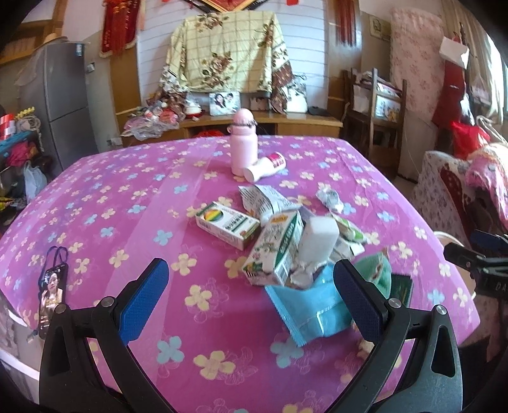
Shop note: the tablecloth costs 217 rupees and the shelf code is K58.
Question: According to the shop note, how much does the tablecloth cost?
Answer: 217 rupees

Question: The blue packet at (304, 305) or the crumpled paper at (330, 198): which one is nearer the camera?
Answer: The blue packet.

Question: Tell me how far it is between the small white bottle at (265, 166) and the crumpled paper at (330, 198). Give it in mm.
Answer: About 178 mm.

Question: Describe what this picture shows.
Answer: A robot gripper with blue pads reaches toward a table with a purple flowered cloth, where bottles, cartons and crumpled packets are piled in a cluttered room.

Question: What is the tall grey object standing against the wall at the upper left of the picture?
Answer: It is a grey refrigerator.

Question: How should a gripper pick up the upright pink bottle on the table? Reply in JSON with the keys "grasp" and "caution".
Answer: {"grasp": "close the jaws around the sides of the body below the cap", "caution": "keep it upright and avoid knocking the items next to it"}

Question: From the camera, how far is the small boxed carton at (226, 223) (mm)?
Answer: About 313 mm.

